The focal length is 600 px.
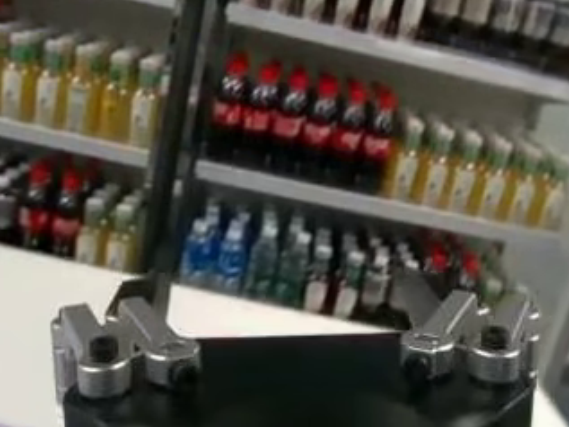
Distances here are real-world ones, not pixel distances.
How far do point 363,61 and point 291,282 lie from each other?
62.8 cm

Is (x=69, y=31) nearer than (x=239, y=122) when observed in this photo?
No

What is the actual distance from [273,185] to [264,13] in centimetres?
37.8

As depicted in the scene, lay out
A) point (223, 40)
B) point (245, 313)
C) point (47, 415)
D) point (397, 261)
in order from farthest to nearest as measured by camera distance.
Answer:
point (397, 261) → point (223, 40) → point (245, 313) → point (47, 415)

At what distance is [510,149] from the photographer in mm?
1373

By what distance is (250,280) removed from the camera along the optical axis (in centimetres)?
144.4

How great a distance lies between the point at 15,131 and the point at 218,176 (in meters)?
0.46

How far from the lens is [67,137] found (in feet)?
4.37

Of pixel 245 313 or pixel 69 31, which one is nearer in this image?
pixel 245 313

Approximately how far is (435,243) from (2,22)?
1209 mm

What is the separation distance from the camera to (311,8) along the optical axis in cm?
130.6

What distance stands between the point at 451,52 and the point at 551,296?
0.69 m

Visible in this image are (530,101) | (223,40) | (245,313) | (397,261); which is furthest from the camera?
(530,101)

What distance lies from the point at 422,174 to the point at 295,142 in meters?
0.31

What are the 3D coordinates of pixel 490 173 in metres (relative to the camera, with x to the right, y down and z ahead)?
(0.486, -0.095, 1.382)

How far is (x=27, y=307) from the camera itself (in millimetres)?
496

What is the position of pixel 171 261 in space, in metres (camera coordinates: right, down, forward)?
(-0.259, 0.108, 1.383)

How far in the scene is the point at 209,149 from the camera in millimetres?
1378

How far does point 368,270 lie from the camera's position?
1432mm

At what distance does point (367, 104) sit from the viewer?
1.38 metres

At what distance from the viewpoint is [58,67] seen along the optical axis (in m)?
1.34

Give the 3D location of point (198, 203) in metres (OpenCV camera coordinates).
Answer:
(-0.224, -0.027, 1.566)

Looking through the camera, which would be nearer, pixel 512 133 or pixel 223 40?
pixel 223 40
